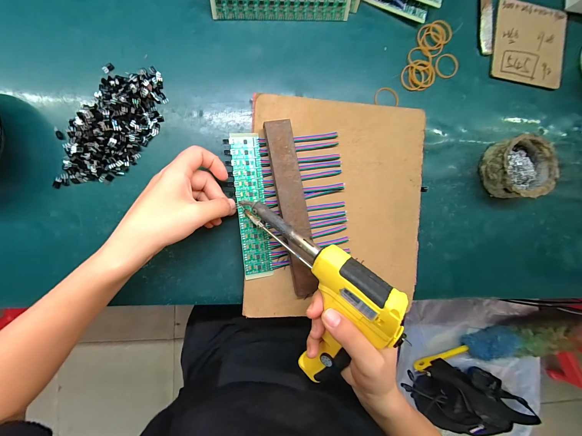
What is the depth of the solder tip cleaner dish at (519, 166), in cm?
34.2
